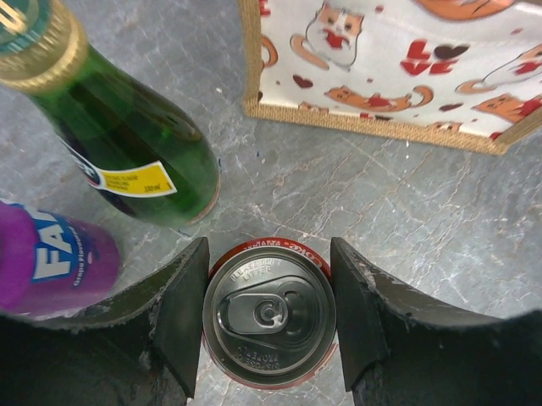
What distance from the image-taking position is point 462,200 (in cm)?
26.5

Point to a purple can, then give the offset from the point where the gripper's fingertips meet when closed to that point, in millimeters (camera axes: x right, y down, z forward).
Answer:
[52, 262], offset (-111, 11, 16)

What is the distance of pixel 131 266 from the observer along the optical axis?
0.25 m

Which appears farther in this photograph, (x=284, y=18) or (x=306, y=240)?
(x=306, y=240)

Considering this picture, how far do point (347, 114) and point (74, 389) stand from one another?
0.817 ft

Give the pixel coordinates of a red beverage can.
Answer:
(269, 315)

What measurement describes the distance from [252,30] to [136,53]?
0.15 m

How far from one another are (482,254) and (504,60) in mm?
149

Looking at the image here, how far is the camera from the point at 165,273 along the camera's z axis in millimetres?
104

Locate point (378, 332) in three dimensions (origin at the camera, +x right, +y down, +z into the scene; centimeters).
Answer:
(2.4, 3.1, 7.8)

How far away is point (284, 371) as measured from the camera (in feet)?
0.40

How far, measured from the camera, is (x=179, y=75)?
284 millimetres

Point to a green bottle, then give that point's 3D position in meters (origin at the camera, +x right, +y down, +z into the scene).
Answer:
[126,144], at (-0.060, -0.023, 0.131)

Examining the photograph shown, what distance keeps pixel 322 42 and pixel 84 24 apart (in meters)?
0.24

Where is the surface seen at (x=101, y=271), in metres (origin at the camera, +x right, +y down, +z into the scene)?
(-0.116, 0.046, 0.217)

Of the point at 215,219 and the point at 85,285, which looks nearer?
the point at 85,285

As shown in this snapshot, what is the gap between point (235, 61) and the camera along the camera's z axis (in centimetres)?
28.8

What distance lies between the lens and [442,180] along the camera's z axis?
26.8 cm

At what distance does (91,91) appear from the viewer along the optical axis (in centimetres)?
10.7

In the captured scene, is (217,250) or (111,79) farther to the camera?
(217,250)
